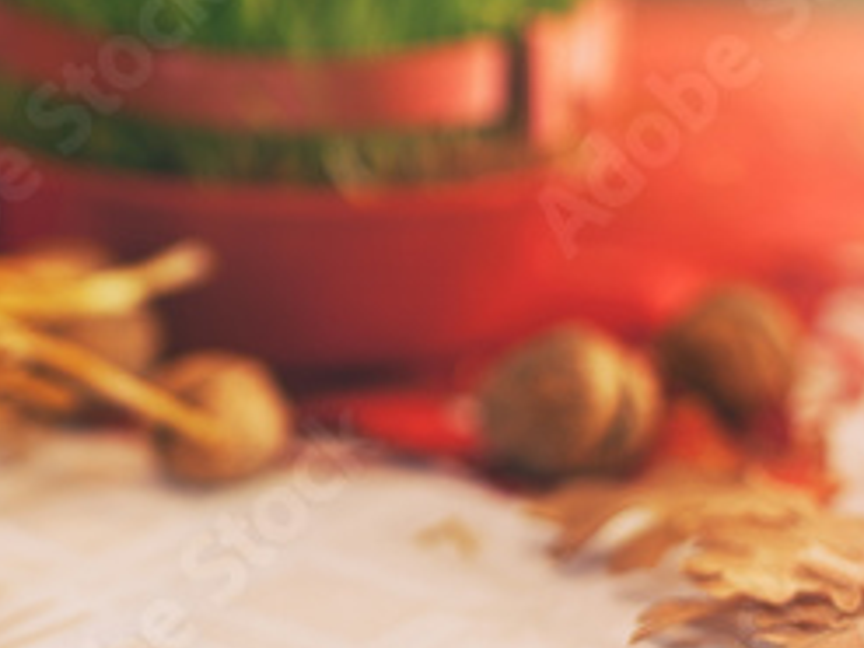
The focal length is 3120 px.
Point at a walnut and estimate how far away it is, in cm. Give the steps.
Location: (568, 408)
Endpoints: (480, 418), (659, 397)
Span in pixels = √((659 − 480)² + (418 − 397)²) = 180 px
Actual span ≈ 3.8 cm
Distance from the camera = focal length × actual span ÷ span in pixels = 3120 × 3.8 ÷ 180 = 65.9 cm
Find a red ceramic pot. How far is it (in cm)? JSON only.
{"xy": [330, 236], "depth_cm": 70.0}
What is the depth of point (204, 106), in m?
0.700
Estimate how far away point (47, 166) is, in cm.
72.2
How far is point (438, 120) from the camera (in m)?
0.701
